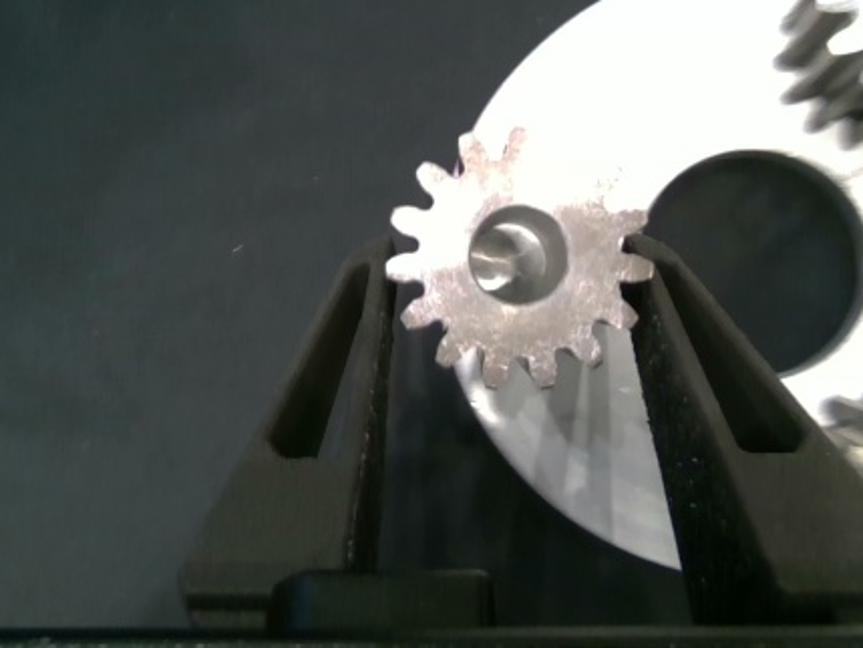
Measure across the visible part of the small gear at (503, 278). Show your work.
Physical span ≈ 3.6 cm
Endpoints: (446, 364), (577, 169)
Span in pixels = √((577 − 446)² + (364 − 169)²) = 235 px
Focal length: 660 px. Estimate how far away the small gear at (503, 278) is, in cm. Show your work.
Depth = focal length × physical span / span in pixels = 660 × 3.6 / 235 = 10.1 cm
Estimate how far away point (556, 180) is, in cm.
10.1
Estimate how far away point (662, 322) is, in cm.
9.6
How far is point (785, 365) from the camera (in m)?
0.14
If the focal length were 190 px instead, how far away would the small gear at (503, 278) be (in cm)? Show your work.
Depth = focal length × physical span / span in pixels = 190 × 3.6 / 235 = 2.9 cm
